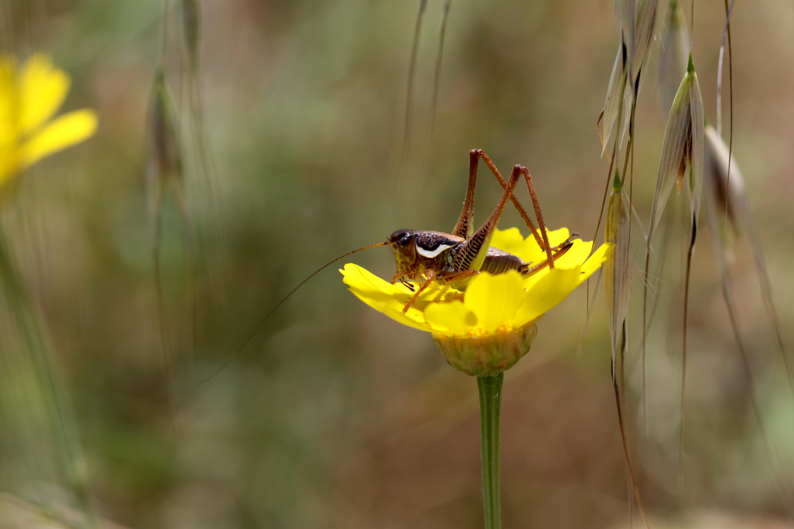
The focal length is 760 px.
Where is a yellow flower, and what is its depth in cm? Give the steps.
Pixel: (485, 301)
Endpoints: (371, 306), (609, 252)
Size in the image = √((609 - 371)² + (306 - 252)²) = 244 px
Actual size ≈ 3.4 cm
Depth = focal length × actual size / size in the image = 760 × 3.4 / 244 = 10.6 cm
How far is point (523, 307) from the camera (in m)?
0.105
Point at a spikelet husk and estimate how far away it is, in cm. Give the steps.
Pixel: (618, 262)
Endpoints: (613, 360), (616, 171)
Size in the image = √((616 - 613)² + (360 - 171)²) = 189 px
Actual size ≈ 2.4 cm
Depth = focal length × actual size / size in the image = 760 × 2.4 / 189 = 9.7 cm
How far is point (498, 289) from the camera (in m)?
0.102
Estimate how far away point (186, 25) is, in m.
0.108
